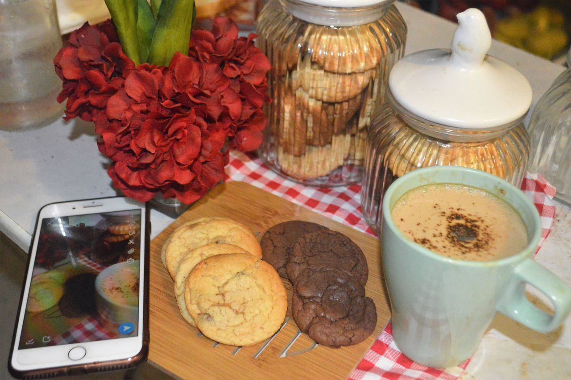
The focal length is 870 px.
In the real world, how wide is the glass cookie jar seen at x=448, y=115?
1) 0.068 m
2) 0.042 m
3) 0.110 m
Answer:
3
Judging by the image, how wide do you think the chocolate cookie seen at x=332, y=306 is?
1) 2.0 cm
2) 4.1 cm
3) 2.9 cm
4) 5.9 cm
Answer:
4
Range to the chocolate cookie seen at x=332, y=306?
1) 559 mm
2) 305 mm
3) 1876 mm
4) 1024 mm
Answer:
1
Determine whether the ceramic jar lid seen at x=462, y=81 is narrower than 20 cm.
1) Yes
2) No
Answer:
1
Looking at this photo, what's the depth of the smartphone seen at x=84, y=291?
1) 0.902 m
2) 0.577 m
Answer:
2
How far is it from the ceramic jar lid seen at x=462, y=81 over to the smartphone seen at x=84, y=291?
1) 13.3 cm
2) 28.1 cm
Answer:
2
